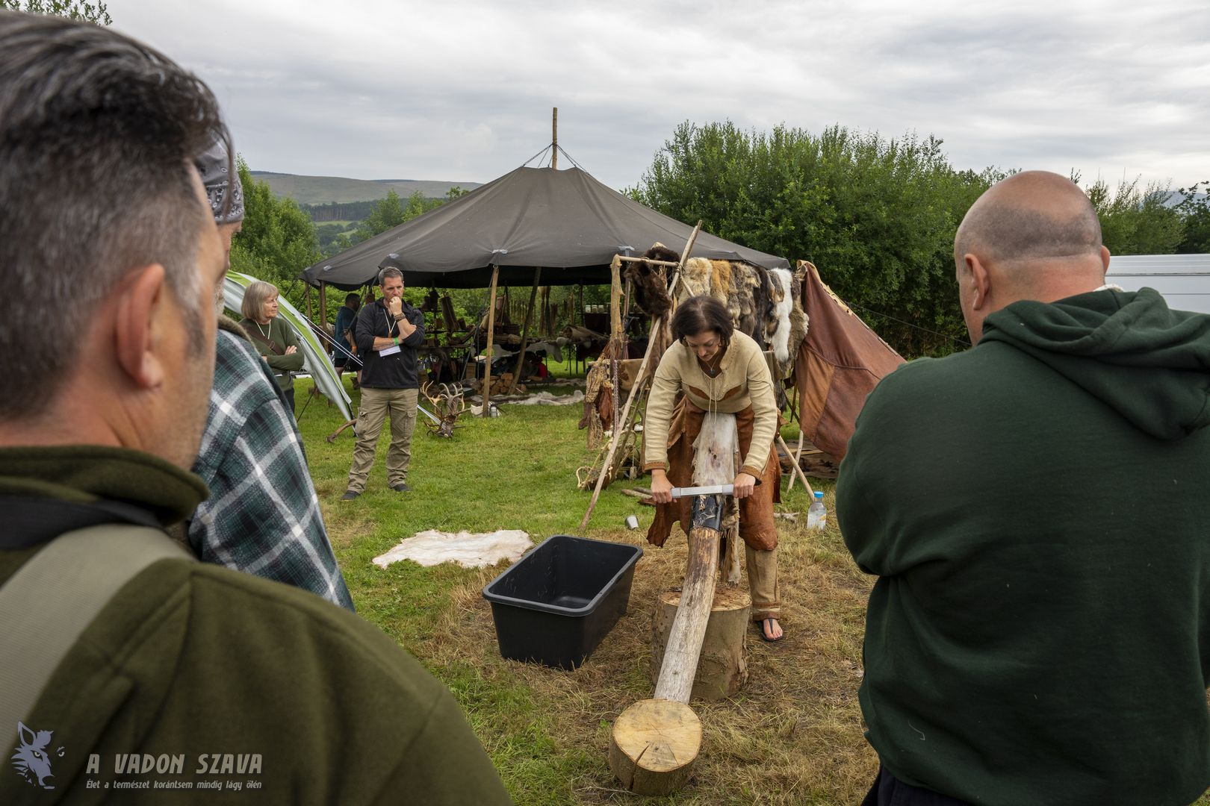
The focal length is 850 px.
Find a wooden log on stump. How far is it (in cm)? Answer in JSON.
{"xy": [667, 716], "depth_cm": 267.0}
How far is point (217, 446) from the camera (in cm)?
143.0
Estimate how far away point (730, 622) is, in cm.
301.4
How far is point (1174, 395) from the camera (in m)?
1.446
